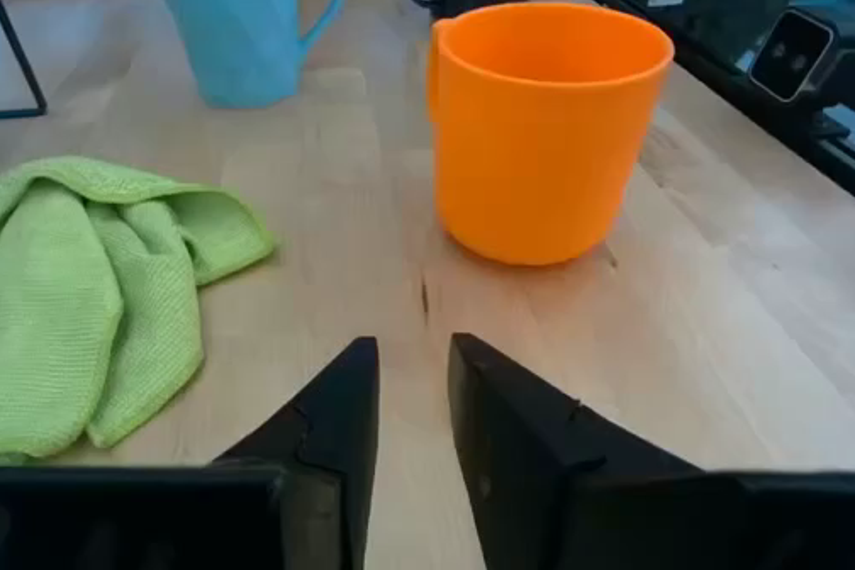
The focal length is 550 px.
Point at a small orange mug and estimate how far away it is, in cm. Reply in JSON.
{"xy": [542, 129], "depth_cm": 19.1}
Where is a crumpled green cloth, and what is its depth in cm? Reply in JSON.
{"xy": [7, 299], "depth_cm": 21.4}
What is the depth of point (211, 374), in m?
0.21
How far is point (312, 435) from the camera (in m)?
0.07
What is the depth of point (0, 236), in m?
0.24
